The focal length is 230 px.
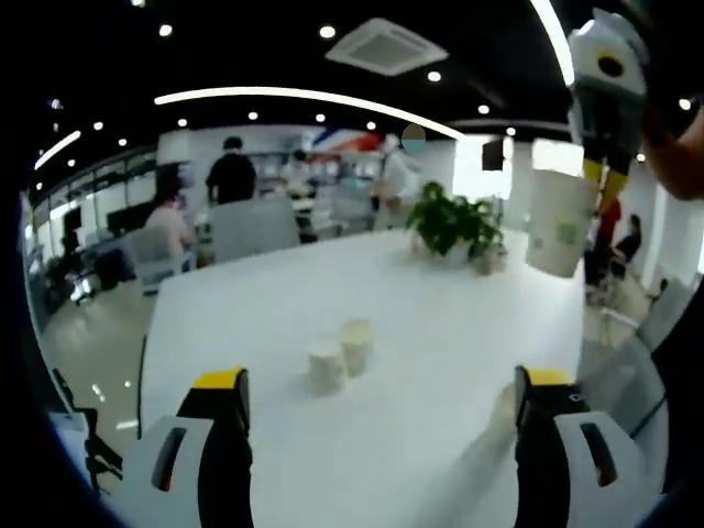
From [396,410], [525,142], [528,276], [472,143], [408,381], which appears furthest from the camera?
[472,143]

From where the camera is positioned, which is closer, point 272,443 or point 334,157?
point 272,443

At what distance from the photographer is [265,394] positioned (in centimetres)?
32.4

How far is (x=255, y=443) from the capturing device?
23.2 cm

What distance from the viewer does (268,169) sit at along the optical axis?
426.3 cm

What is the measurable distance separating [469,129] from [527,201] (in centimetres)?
230.2

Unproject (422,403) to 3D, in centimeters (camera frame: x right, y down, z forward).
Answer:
(7.6, 21.2, 32.9)

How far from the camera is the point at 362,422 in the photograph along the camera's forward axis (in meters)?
0.293

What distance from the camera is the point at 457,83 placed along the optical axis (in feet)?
8.941

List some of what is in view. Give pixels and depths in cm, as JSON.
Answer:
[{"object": "plant", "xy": [454, 223], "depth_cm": 78.7}, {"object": "white table", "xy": [440, 330], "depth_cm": 51.8}, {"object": "held cup", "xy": [559, 223], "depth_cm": 13.6}]

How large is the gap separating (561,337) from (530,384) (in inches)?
22.69

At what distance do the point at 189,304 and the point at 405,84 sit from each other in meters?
4.311

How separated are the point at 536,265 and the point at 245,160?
254.0 centimetres

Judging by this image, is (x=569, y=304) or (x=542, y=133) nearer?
(x=569, y=304)

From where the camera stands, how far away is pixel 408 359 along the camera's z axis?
0.430 metres

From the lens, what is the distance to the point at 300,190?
381.1 centimetres

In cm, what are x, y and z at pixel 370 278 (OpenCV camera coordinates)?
(-1.7, 2.8, 78.0)

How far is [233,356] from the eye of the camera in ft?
1.293
